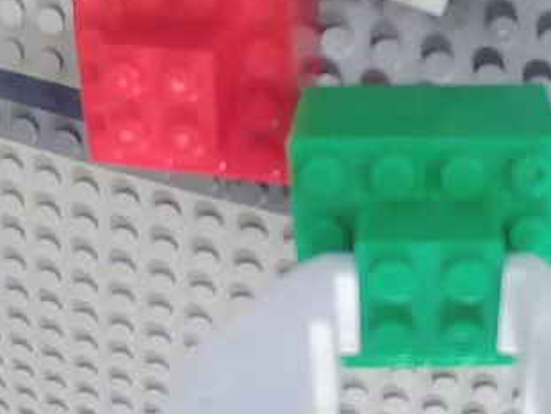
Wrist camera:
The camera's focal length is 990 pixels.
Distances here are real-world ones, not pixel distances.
Q: Can you estimate how far the point at (371, 316) is from the point at (40, 286)?
A: approx. 10.2 cm
Q: Is the point at (189, 177) farther from the camera than the point at (248, 368), or is it the other way around?
A: the point at (189, 177)
Q: From the camera, how far is the point at (371, 316)?
A: approx. 11.2 cm
